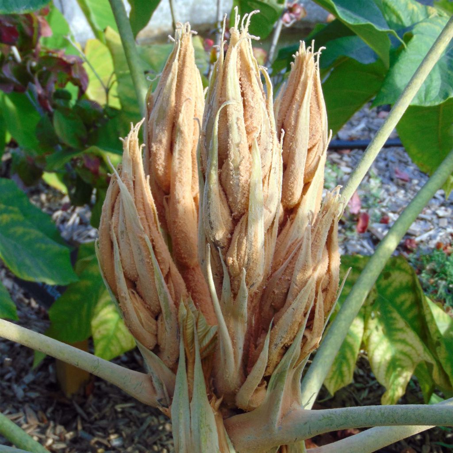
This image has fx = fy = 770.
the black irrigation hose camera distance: 1.248 meters
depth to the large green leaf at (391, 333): 0.730 meters
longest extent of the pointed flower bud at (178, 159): 0.210 meters
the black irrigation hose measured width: 0.013 meters
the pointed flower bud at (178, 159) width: 0.037 meters
